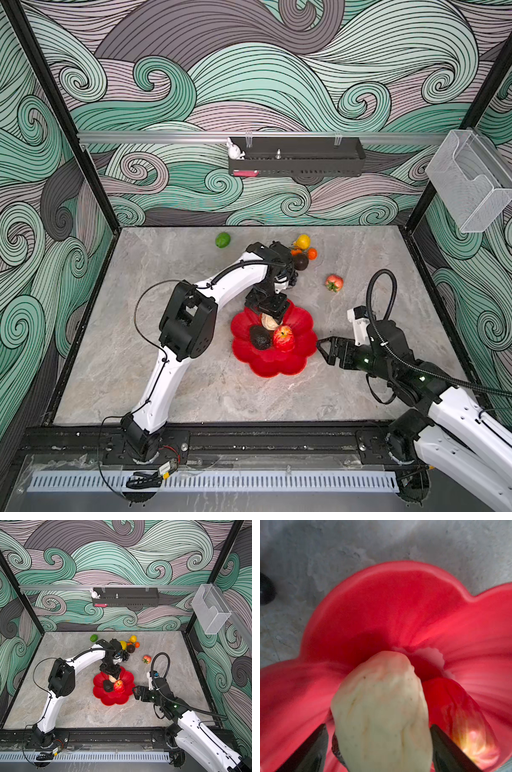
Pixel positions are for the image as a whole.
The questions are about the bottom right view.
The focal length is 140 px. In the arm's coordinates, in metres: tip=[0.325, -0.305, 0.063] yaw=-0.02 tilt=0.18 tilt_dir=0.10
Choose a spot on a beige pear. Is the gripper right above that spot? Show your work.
Beige pear: pixel (382, 705)
Going straight down, the gripper lands at: (369, 678)
Gap right in the image: about 0.000 m
Gap up in the image: about 0.028 m (measured in the arm's xy plane; from this camera angle, the point appears below the landing spot)
Image right, in the arm's axes = (cos(yaw), sin(yaw)) = (cos(-0.02), sin(-0.02)) = (1.000, -0.020)
Image up, in the arm's axes = (-sin(yaw), cos(yaw)) = (0.020, 1.000)
Move = gap right * image right + gap up * image up = 0.000 * (1.000, -0.020) + 0.028 * (0.020, 1.000) = (0.001, 0.028) m
New position = tip + move = (0.325, -0.305) + (0.001, 0.028) = (0.326, -0.277) m
Length of the move = sqrt(0.001^2 + 0.028^2) = 0.028 m
Lined up (within 0.02 m)? 0.028 >= 0.02, so no
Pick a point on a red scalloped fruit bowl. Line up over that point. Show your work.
Red scalloped fruit bowl: pixel (397, 607)
Going straight down, the gripper lands at: (369, 678)
Gap right in the image: about 0.015 m
Gap up in the image: about 0.071 m
Image right, in the arm's axes = (cos(yaw), sin(yaw)) = (cos(-0.02), sin(-0.02)) = (1.000, -0.020)
Image up, in the arm's axes = (-sin(yaw), cos(yaw)) = (0.020, 1.000)
Move = gap right * image right + gap up * image up = 0.015 * (1.000, -0.020) + 0.071 * (0.020, 1.000) = (0.016, 0.071) m
New position = tip + move = (0.325, -0.305) + (0.016, 0.071) = (0.341, -0.234) m
Length of the move = sqrt(0.016^2 + 0.071^2) = 0.073 m
Lined up before moving (within 0.02 m)? 0.073 >= 0.02, so no
